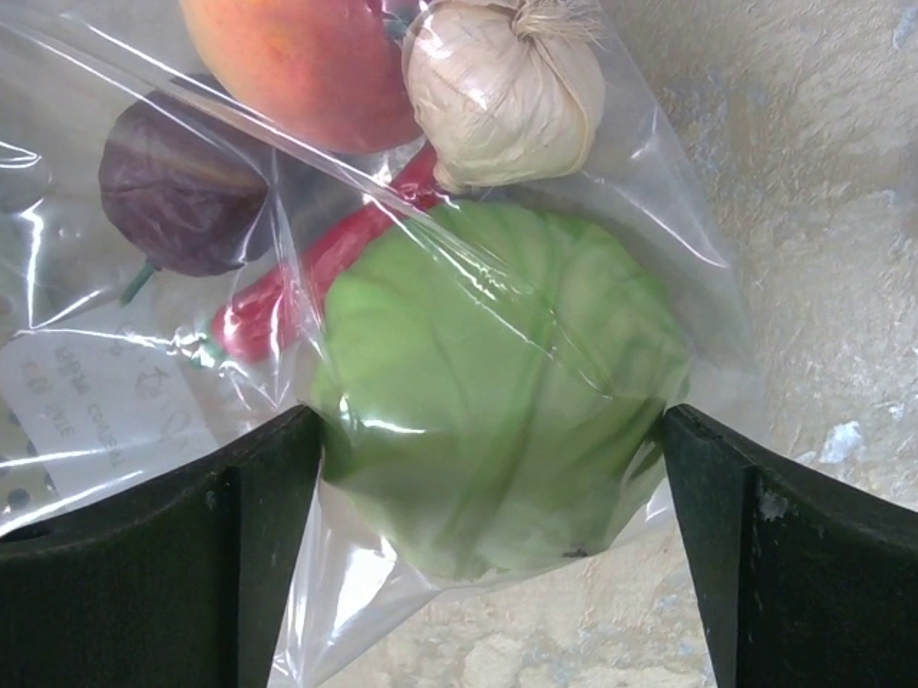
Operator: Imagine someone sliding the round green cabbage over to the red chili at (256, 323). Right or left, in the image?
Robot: Left.
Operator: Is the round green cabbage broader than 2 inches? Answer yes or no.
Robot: Yes.
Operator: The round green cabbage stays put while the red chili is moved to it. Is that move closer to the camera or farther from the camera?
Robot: Closer.
